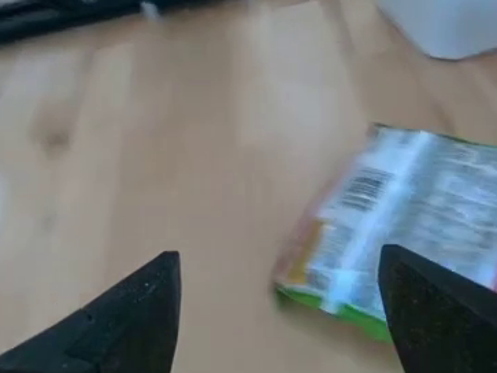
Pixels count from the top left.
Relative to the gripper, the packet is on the right.
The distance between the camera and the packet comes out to 0.216 metres.
